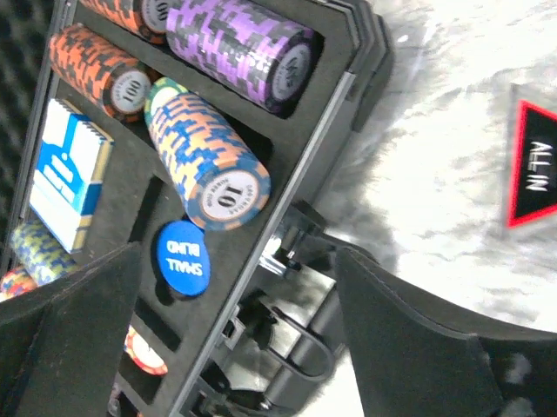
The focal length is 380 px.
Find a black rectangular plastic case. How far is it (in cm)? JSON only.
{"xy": [297, 143], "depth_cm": 17.3}
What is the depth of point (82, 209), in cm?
25.8
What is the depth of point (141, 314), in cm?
9.8
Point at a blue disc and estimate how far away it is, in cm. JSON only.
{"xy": [184, 264], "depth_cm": 24.2}
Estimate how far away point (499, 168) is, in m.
0.173
